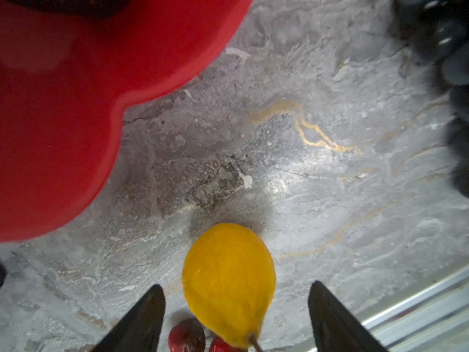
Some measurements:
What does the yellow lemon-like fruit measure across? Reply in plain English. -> Roughly 5 centimetres.
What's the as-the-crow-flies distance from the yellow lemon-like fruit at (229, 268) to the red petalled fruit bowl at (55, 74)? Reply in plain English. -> Close to 12 centimetres.
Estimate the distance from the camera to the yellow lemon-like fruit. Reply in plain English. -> The depth is 9 centimetres.
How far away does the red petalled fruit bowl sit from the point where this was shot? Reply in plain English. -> 10 centimetres, roughly.
